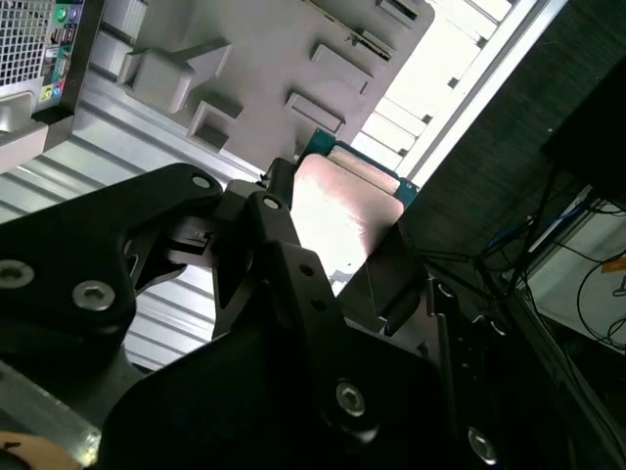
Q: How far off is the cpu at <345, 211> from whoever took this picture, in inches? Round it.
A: 6
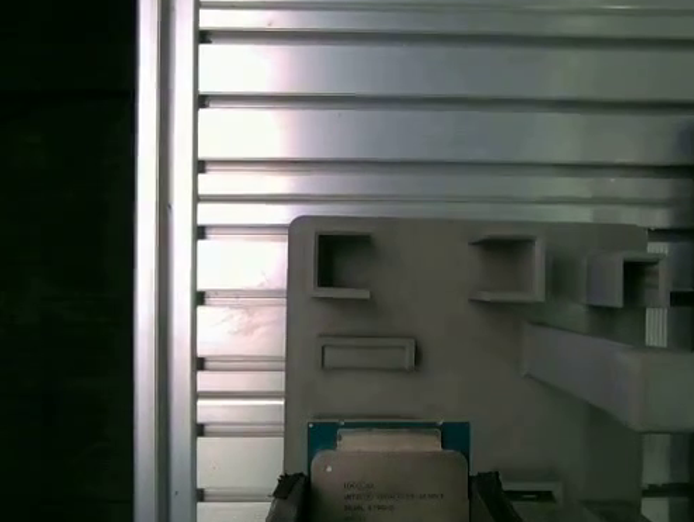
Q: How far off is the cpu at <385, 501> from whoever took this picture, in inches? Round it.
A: 6
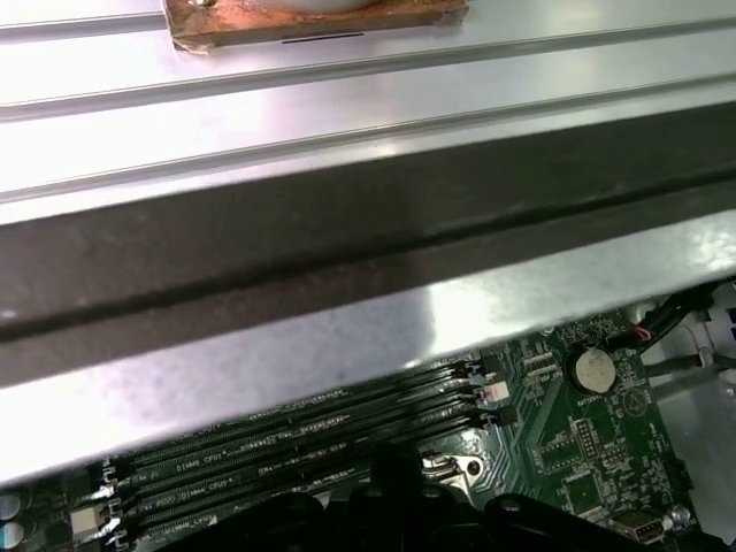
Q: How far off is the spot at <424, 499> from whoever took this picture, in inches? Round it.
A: 4
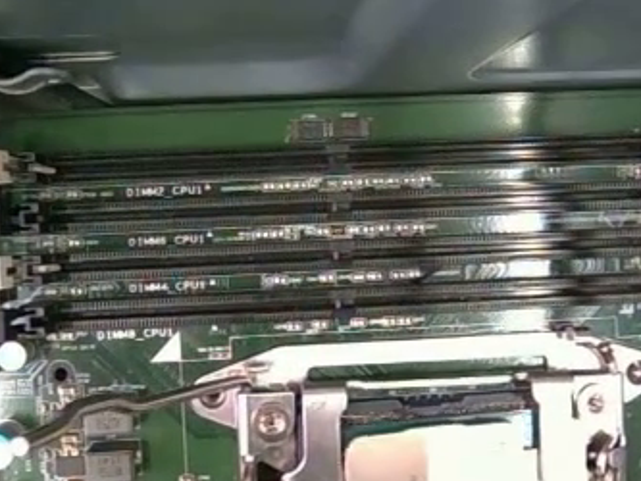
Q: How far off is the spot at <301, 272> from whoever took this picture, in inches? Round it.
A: 7
